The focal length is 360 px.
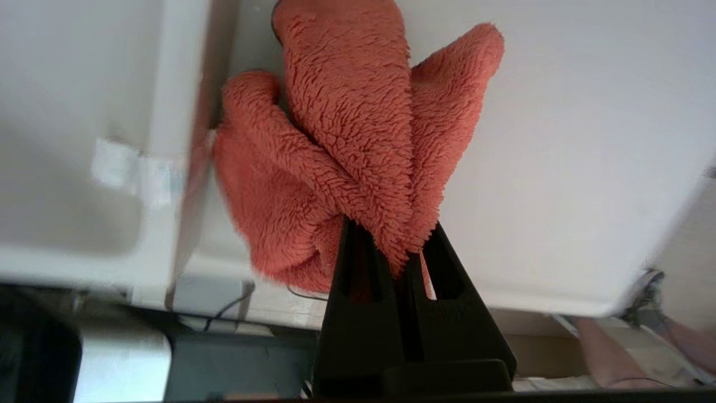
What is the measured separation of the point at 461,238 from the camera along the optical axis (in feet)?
0.867

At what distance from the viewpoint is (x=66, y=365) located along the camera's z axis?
0.215 metres

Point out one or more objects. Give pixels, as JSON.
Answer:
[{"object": "counter", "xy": [559, 140]}, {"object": "orange-red towel", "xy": [358, 140]}]

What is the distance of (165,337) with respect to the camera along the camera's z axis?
0.772 feet

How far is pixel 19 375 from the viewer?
211 millimetres

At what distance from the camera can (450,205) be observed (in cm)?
25.3

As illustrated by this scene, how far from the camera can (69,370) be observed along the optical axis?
0.705 feet

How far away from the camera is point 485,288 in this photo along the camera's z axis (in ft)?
0.946
